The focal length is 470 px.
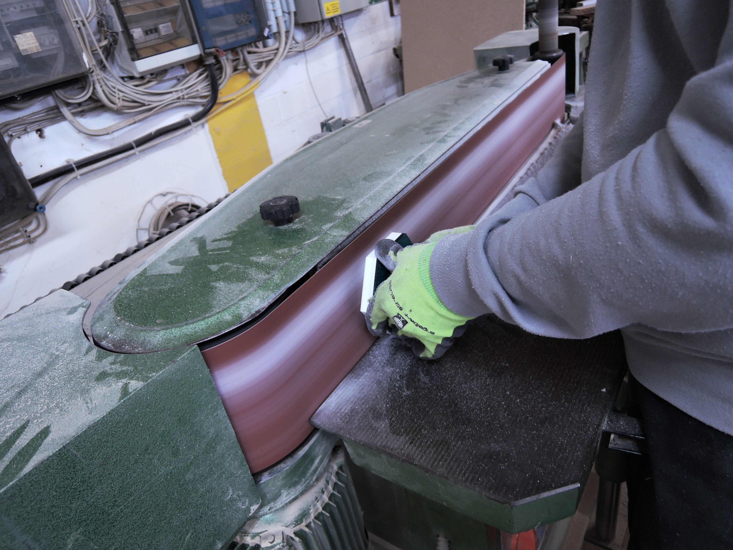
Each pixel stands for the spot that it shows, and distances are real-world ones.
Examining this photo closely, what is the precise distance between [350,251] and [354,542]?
466mm

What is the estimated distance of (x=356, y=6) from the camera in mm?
3172

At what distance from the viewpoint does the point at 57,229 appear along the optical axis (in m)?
2.10

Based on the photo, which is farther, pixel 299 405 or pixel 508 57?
pixel 508 57

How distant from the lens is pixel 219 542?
578mm

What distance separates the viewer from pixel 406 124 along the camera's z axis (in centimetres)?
107

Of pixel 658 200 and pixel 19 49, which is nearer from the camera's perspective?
pixel 658 200

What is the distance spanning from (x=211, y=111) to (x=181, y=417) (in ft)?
8.02

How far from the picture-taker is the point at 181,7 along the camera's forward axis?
227 cm

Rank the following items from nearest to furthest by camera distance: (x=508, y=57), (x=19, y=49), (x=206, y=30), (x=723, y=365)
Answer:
(x=723, y=365) < (x=508, y=57) < (x=19, y=49) < (x=206, y=30)

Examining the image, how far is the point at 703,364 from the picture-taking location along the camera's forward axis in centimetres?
53

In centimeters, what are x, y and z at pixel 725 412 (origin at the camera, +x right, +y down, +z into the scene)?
(41, 16, 53)

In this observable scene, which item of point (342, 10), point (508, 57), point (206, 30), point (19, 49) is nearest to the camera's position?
point (508, 57)

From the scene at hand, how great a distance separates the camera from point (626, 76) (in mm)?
540

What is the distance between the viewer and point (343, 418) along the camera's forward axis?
657 millimetres

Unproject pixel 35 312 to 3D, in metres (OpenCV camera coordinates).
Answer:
(-0.44, 0.05, 0.63)

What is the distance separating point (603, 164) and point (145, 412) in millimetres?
588

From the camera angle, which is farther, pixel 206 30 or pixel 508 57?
pixel 206 30

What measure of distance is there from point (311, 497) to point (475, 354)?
32 cm

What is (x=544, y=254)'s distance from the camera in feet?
1.59

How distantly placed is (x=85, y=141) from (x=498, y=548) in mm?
2306

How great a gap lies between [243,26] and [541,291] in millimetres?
2599

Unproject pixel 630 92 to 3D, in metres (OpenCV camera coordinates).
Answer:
(0.30, -0.21, 0.53)
